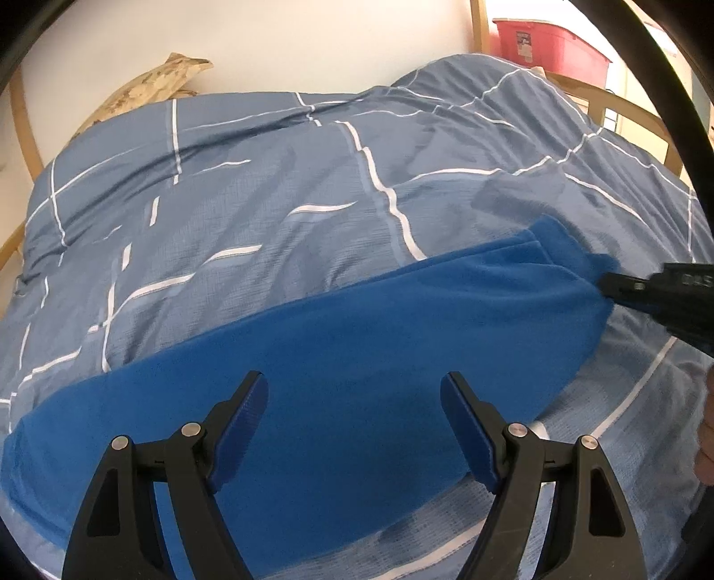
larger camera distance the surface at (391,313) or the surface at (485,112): The surface at (485,112).
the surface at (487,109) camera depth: 45 centimetres.
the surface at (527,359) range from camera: 14 centimetres.
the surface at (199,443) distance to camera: 7 centimetres.
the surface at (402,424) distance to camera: 13 centimetres.
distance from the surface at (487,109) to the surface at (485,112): 3 centimetres.
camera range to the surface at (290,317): 17 centimetres.
